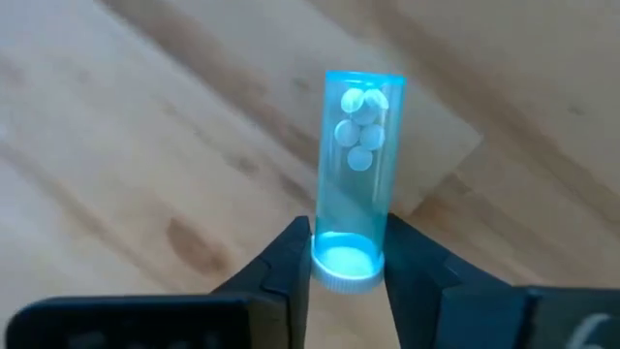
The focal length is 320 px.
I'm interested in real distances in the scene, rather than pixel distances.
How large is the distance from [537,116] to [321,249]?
0.242ft

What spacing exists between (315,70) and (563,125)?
0.249 ft

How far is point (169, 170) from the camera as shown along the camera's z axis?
0.131 meters

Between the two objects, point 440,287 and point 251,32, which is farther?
point 251,32

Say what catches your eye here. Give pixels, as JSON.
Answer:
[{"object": "clear pale blue-green medicine bottle", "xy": [358, 165]}]

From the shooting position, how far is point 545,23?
0.278 feet

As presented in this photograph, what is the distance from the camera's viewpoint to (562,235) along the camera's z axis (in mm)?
98

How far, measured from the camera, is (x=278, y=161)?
0.382 feet

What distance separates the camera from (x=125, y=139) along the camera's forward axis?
0.133 m

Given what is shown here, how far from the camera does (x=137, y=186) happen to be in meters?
0.138

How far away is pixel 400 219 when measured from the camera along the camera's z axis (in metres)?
0.102

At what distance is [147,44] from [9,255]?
0.511 ft

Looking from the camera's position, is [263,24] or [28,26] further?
[28,26]

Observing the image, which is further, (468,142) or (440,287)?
(468,142)

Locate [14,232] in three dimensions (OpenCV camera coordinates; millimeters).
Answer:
(-164, 31, 169)

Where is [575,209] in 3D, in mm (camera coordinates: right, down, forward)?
(79, 10, 95)

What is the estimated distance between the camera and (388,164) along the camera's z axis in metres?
0.090

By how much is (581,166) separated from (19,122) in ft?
0.740
